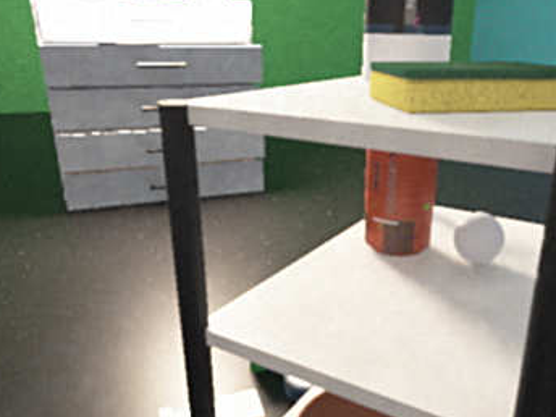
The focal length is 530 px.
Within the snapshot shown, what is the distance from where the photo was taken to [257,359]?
35.4 centimetres

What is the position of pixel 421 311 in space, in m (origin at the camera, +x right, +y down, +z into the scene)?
(0.109, 0.078, 0.389)

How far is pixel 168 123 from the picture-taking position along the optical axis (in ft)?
1.075

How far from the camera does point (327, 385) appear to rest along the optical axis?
32.3cm

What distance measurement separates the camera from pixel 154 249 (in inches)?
53.57

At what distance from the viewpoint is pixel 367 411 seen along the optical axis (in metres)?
0.496

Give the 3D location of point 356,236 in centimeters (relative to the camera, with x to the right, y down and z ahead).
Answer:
(8.1, 2.9, 53.6)

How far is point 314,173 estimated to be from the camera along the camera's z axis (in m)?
2.040

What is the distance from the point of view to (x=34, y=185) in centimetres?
194.3

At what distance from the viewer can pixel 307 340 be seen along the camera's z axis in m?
0.358

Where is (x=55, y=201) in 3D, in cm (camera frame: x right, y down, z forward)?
(-69.3, -2.0, 176.1)

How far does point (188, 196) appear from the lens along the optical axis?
13.49 inches
